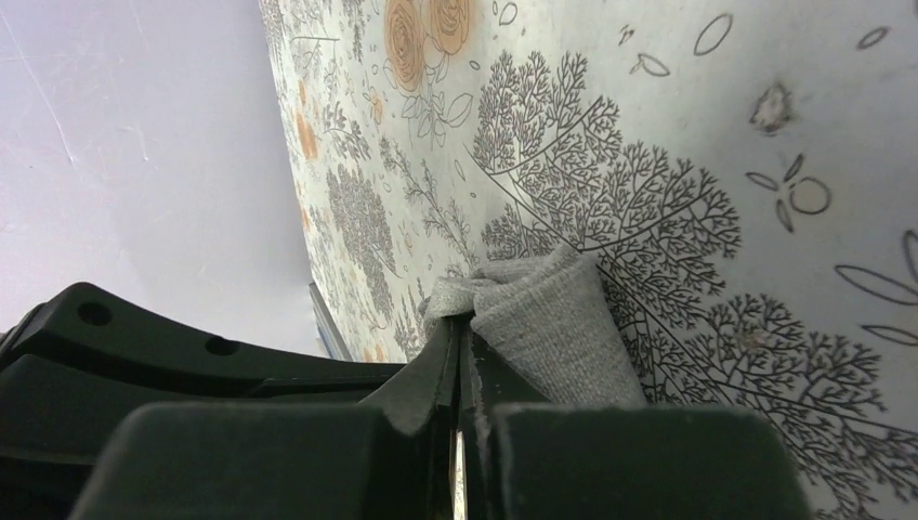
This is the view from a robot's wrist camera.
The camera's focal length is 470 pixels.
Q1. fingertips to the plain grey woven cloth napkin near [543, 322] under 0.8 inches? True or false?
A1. false

